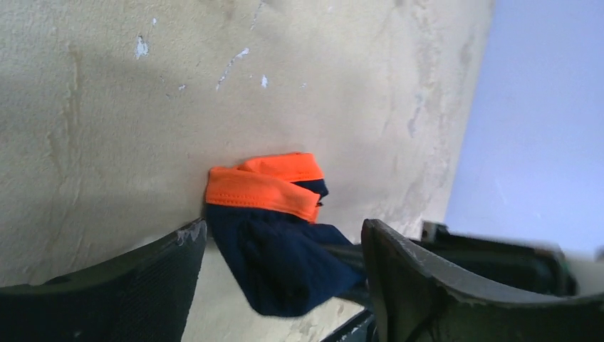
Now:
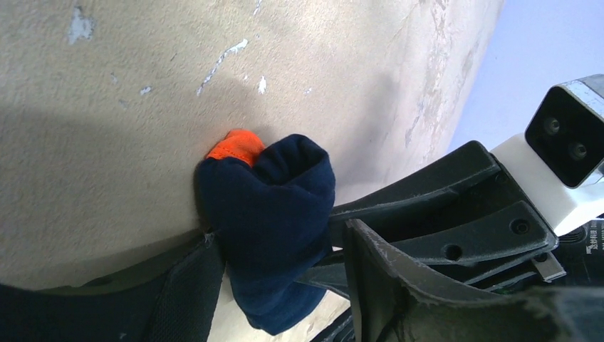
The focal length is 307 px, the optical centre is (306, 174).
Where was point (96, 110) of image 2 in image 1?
[153, 101]
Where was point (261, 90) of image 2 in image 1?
[264, 85]
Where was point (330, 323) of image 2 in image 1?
[361, 309]
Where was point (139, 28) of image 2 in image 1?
[175, 45]
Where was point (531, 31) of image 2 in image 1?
[528, 17]
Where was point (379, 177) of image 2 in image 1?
[387, 164]
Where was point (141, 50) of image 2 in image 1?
[177, 60]
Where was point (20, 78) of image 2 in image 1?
[112, 81]
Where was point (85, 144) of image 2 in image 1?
[147, 124]
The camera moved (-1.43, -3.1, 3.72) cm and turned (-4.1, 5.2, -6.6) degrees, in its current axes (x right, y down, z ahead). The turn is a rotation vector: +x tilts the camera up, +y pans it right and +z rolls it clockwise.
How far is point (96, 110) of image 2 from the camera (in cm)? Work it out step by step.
Same point in image 1: (153, 101)
Lens distortion: small
With the camera's turn undone = (153, 101) rotated by (4.1, -5.2, 6.6) degrees = (124, 53)
Disparity in y = 53 - 110 = -57 px
Pixels from centre = 53 - 174 = -121 px
Depth = (focal length · move down - pixels from centre · move ahead) / disparity = (307 · (-3.1) - (-121) · 3.72) / (-57) = (-951.7 - (-450.12)) / (-57) = -501.58 / (-57) = 8.8 cm
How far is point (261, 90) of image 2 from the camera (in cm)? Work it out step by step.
Same point in image 1: (264, 85)
Lens distortion: small
With the camera's turn undone = (264, 85) rotated by (4.1, -5.2, 6.6) degrees = (246, 53)
Disparity in y = 53 - 90 = -37 px
Pixels from centre = 53 - 174 = -121 px
Depth = (focal length · move down - pixels from centre · move ahead) / disparity = (307 · (-3.1) - (-121) · 3.72) / (-37) = (-951.7 - (-450.12)) / (-37) = -501.58 / (-37) = 13.6 cm
